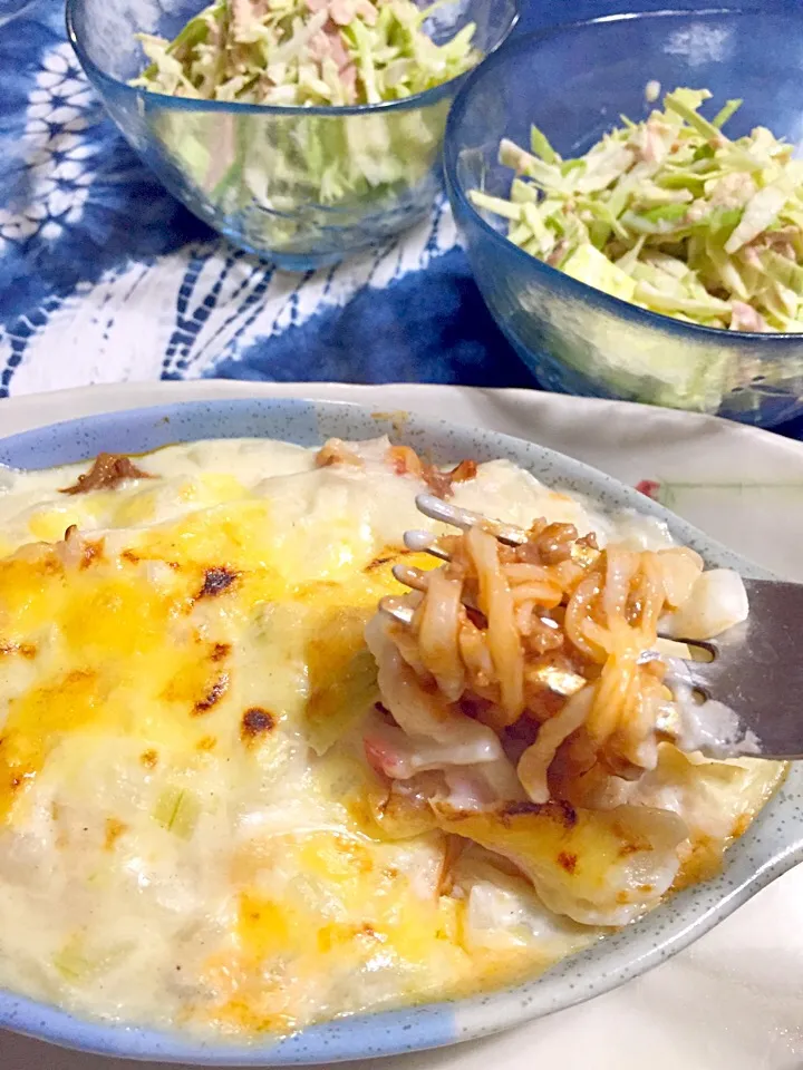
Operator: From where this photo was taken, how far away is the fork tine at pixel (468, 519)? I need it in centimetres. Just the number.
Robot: 22.9
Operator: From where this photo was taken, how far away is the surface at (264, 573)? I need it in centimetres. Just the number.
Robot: 24.4
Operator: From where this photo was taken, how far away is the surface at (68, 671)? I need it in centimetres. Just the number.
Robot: 23.3
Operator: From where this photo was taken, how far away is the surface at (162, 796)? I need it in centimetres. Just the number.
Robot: 22.5
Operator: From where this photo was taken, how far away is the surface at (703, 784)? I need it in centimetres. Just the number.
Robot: 23.5
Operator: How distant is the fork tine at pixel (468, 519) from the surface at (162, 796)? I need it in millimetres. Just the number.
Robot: 62
